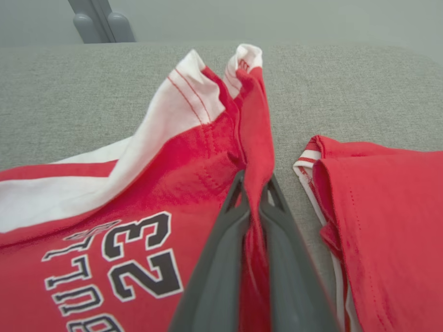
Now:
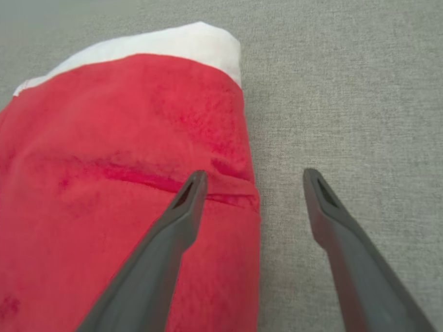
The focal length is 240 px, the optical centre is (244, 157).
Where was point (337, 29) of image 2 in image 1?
[115, 114]
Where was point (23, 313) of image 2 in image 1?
out of view
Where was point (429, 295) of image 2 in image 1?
out of view
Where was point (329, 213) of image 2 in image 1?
on the gripper
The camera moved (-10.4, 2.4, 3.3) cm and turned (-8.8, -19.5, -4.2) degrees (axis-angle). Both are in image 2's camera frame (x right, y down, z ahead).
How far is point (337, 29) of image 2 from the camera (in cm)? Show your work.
Match in image 1: (115, 114)
Lens distortion: small
Corrected for the turn = (115, 114) rotated by (8.8, 19.5, 4.2) degrees = (209, 75)
Disparity in x = 209 - 337 = -128 px
Pixels from centre = 209 - 244 = -35 px
Depth = (focal length * move right - pixels from centre * move ahead) / disparity = (240 * (-10.4) - (-35) * 3.3) / (-128) = (-2496 - (-115.5)) / (-128) = -2380.5 / (-128) = 18.6 cm
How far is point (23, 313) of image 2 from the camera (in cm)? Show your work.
Match in image 1: out of view, so can't triangulate
Depth ~ 11.2 cm
